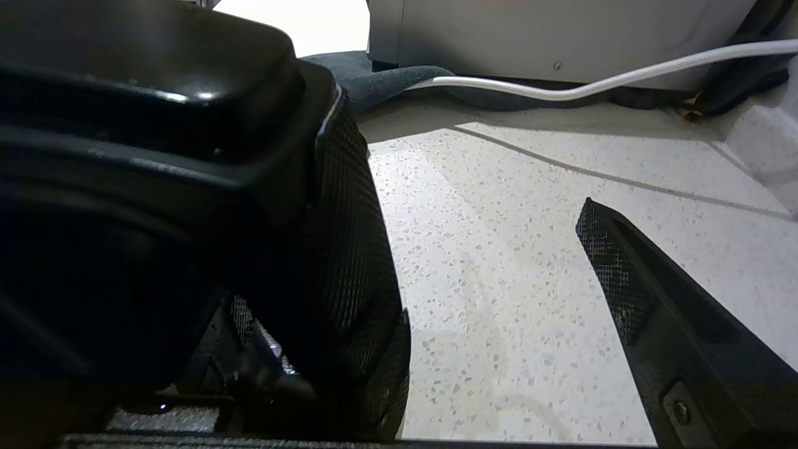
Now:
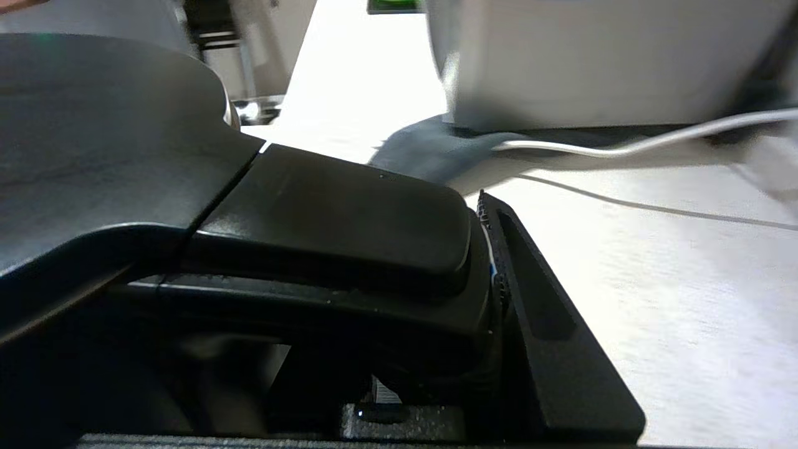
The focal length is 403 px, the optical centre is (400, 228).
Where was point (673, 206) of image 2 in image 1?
[635, 179]
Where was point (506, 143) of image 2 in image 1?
[434, 79]
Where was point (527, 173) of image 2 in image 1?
[461, 125]
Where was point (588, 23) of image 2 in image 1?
out of view
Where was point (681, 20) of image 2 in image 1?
out of view
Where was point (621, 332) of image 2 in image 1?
[541, 323]
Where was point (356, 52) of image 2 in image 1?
out of view
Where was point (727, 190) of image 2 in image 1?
[704, 168]
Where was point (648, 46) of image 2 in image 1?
out of view
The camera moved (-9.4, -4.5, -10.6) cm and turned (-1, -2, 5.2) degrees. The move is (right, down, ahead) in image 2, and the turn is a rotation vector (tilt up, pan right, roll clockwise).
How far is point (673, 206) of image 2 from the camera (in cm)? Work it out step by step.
Same point in image 1: (635, 179)
Lens distortion: small
With the camera's turn undone = (635, 179) rotated by (1, 2, -5.2) degrees = (649, 148)
Disparity in y = 148 - 206 = -58 px
Pixels from centre = 148 - 228 = -80 px
Depth = (focal length * move down - pixels from centre * move ahead) / disparity = (403 * (-4.5) - (-80) * (-10.6)) / (-58) = (-1813.5 - 848) / (-58) = -2661.5 / (-58) = 45.9 cm
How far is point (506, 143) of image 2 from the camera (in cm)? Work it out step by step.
Same point in image 1: (434, 79)
Lens distortion: small
With the camera's turn undone = (434, 79) rotated by (1, 2, -5.2) degrees = (434, 67)
Disparity in y = 67 - 143 = -76 px
Pixels from centre = 67 - 228 = -161 px
Depth = (focal length * move down - pixels from centre * move ahead) / disparity = (403 * (-4.5) - (-161) * (-10.6)) / (-76) = (-1813.5 - 1706.6) / (-76) = -3520.1 / (-76) = 46.3 cm
